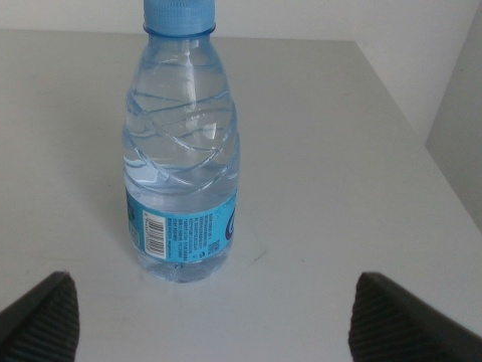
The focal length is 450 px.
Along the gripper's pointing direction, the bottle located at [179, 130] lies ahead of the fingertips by 0.113m.
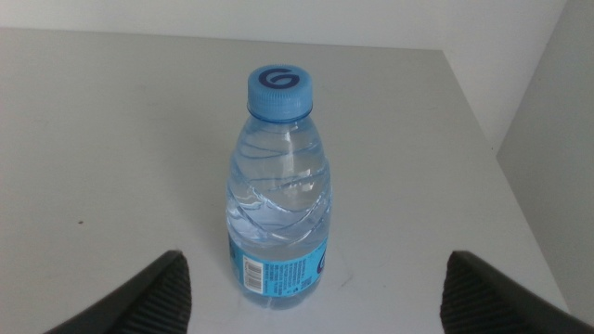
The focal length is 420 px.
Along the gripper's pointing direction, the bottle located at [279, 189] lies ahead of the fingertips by 0.101m.
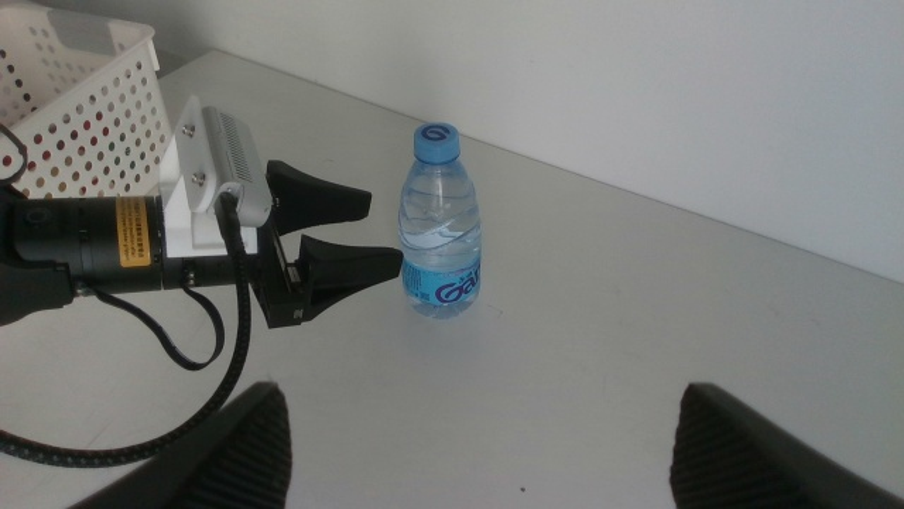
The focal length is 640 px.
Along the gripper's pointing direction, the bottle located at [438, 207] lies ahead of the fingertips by 0.349m.
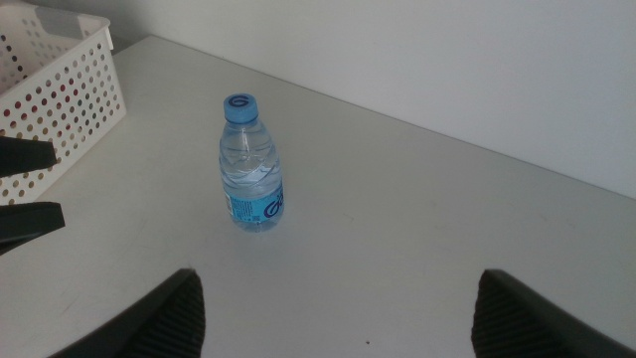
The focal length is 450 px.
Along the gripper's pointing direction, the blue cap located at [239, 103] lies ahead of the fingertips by 0.329m.
